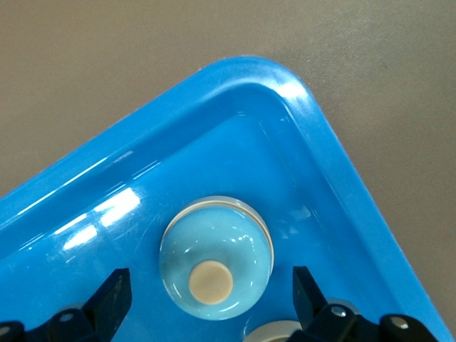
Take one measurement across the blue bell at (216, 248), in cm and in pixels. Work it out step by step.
Real size: about 6.3 cm
Edges: (216, 196), (216, 320)
Size in pixels = 320 - 196 = 124 px
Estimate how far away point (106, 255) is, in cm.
16.7
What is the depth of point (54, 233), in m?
0.165
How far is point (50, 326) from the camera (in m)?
0.099
